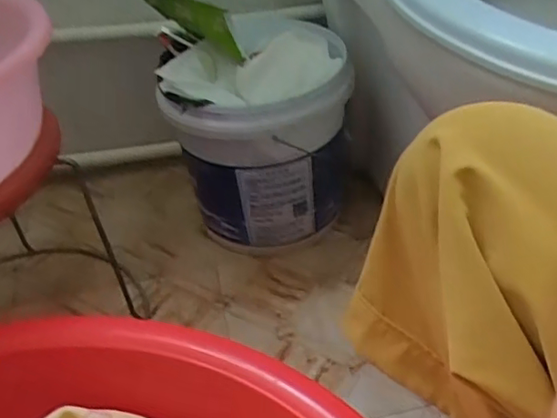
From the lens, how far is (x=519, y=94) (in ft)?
1.56

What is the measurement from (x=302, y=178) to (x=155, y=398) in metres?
0.37

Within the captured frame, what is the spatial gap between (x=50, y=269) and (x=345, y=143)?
1.551 ft

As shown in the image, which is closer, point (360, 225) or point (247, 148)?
point (247, 148)

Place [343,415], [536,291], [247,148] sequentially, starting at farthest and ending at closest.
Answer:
[247,148]
[343,415]
[536,291]

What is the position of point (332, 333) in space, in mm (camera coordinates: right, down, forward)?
(68, 157, 762)

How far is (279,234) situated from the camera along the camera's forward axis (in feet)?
2.84

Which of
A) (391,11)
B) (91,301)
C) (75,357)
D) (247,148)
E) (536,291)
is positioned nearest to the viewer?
(536,291)

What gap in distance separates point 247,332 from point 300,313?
0.247 ft

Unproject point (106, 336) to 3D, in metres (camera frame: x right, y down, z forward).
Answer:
(-0.149, 0.110, 0.524)

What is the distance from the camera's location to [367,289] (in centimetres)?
46.0

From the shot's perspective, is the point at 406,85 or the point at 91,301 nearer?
the point at 406,85

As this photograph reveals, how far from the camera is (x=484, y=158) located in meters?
0.35

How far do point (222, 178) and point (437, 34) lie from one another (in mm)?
366

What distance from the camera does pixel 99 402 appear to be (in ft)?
1.76

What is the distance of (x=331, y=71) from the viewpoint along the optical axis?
772mm

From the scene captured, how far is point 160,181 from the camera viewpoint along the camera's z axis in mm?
1016

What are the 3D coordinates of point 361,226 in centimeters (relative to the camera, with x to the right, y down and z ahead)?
(12.5, 2.6, 90.7)

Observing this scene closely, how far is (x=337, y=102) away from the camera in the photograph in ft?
2.51

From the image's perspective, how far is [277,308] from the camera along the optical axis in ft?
2.65

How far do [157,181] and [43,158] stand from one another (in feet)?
1.48

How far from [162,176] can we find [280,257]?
0.888 ft

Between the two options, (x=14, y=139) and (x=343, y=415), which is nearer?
(x=343, y=415)
